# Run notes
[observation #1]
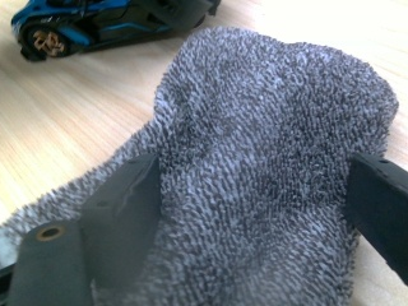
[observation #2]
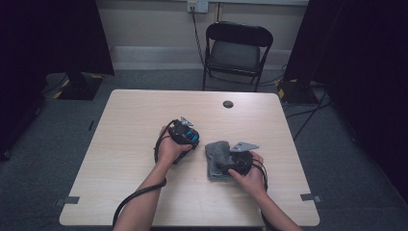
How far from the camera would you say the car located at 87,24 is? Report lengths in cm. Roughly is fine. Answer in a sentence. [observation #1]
It's roughly 17 cm from the lens.

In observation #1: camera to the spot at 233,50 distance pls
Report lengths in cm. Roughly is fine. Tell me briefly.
11 cm.

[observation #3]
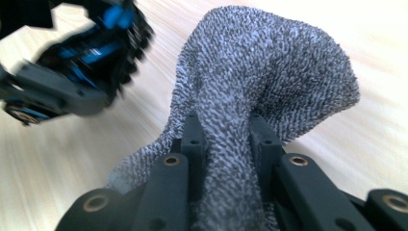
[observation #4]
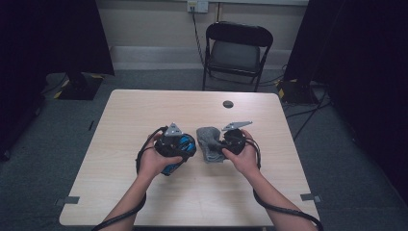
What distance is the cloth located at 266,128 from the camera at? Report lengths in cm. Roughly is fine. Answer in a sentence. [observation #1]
That's 9 cm.

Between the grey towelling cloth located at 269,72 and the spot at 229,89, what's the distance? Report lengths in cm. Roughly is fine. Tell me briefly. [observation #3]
Approximately 2 cm.

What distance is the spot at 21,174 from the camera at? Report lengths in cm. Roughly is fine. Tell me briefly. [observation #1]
Roughly 14 cm.

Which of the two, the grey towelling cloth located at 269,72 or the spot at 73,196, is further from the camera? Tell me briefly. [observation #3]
The spot at 73,196.

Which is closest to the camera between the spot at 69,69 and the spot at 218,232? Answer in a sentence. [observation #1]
The spot at 218,232 is closer.

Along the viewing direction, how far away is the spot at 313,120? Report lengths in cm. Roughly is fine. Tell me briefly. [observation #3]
Approximately 11 cm.

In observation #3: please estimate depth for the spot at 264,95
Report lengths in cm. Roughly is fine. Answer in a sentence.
That's 10 cm.

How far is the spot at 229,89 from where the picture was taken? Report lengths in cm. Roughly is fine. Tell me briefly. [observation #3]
9 cm, roughly.

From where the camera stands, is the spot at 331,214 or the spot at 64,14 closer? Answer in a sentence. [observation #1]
The spot at 331,214 is in front.

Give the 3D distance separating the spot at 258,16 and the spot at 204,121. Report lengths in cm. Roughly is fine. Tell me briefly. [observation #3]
~6 cm

